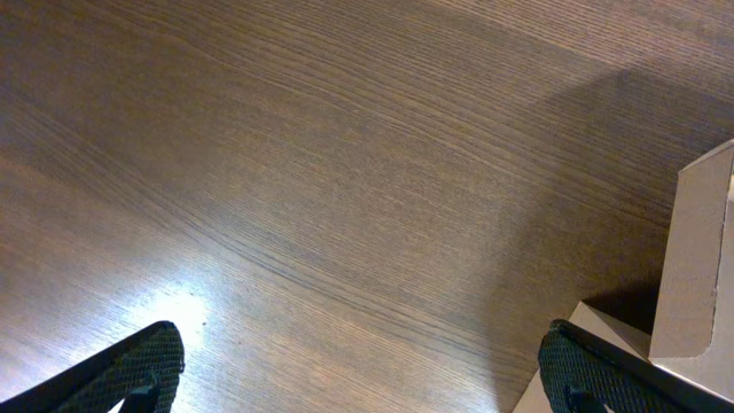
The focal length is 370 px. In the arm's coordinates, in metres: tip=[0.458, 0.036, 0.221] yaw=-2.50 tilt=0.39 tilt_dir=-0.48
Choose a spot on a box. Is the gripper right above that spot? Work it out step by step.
Box: at (692, 348)
Spot straight below the gripper: (414, 219)
Gap right in the image ≈ 0.148 m
Gap up in the image ≈ -0.044 m
Image right, in the arm's axes = (cos(yaw), sin(yaw)) = (cos(-2.50), sin(-2.50)) = (-0.801, -0.598)
Image up, in the arm's axes = (-sin(yaw), cos(yaw)) = (0.598, -0.801)
Move = gap right * image right + gap up * image up = 0.148 * (-0.801, -0.598) + (-0.044) * (0.598, -0.801) = (-0.145, -0.053) m
Goal = tip + move = (0.458, 0.036) + (-0.145, -0.053) = (0.313, -0.017) m
Distance to move = sqrt((-0.145)^2 + (-0.053)^2) = 0.154 m
Lined up (within 0.02 m)? 0.154 >= 0.02, so no
